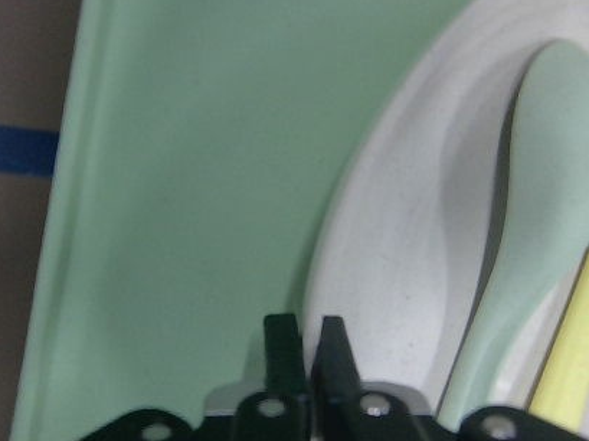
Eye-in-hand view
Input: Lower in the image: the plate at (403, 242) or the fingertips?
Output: The fingertips.
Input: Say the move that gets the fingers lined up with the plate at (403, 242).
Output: Right: 2.6 centimetres and up: 2.4 centimetres.
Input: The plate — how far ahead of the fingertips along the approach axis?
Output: Approximately 2.0 centimetres.
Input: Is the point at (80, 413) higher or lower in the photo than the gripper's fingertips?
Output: Lower.
